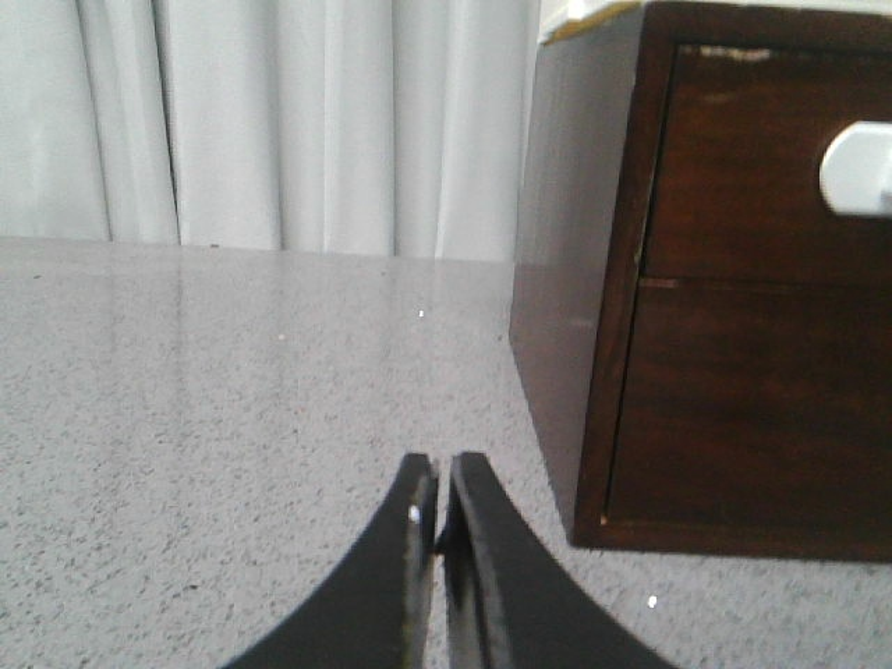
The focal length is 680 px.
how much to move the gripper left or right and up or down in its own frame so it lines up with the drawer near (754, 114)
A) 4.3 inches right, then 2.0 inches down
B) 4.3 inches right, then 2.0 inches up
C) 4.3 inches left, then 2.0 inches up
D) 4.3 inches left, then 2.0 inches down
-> B)
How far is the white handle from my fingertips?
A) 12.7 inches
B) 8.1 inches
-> B)
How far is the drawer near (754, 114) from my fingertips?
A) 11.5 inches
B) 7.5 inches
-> B)
